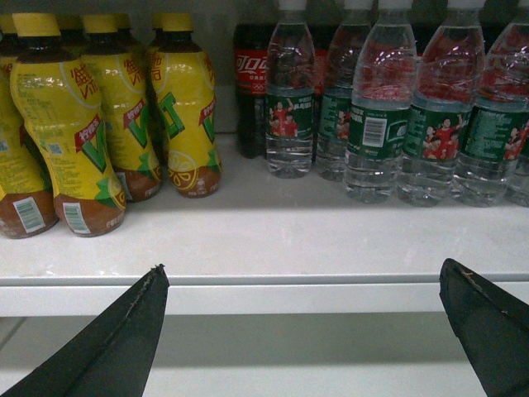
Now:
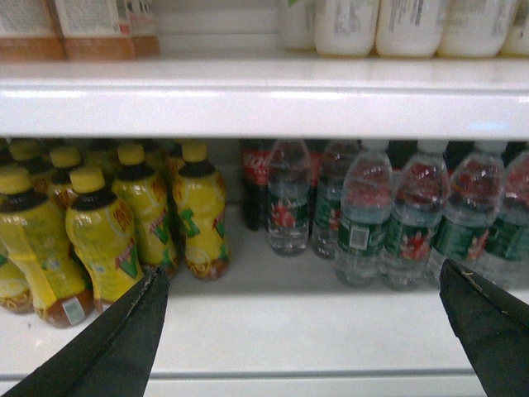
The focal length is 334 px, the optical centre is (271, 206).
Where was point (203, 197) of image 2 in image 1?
[187, 79]
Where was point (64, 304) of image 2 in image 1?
[16, 205]
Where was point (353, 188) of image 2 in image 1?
[367, 66]
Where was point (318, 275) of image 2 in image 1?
[324, 193]
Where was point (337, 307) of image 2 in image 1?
[348, 220]
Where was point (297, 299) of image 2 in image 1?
[300, 213]
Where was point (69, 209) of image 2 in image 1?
[14, 65]
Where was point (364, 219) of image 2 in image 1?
[381, 105]
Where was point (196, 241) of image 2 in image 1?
[180, 142]
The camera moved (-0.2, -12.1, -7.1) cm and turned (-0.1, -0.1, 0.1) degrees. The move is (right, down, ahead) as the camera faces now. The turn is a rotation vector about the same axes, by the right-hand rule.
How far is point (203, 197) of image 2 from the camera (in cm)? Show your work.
Match in image 1: (187, 79)
Lens distortion: small
Corrected for the turn = (187, 79) rotated by (0.1, 0.1, -0.1) degrees = (187, 79)
Shift in y = 79 - 197 = -118 px
Pixels from centre = 79 - 206 = -127 px
Depth = (focal length * move down - pixels from centre * move ahead) / shift = (334 * (-12.1) - (-127) * (-7.1)) / (-118) = (-4041.4 - 901.7) / (-118) = -4943.1 / (-118) = 41.9 cm
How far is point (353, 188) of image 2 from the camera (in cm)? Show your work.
Match in image 1: (367, 66)
Lens distortion: small
Corrected for the turn = (367, 66) rotated by (0.1, 0.1, -0.1) degrees = (367, 65)
Shift in y = 65 - 188 = -123 px
Pixels from centre = 65 - 206 = -141 px
Depth = (focal length * move down - pixels from centre * move ahead) / shift = (334 * (-12.1) - (-141) * (-7.1)) / (-123) = (-4041.4 - 1001.1) / (-123) = -5042.5 / (-123) = 41.0 cm
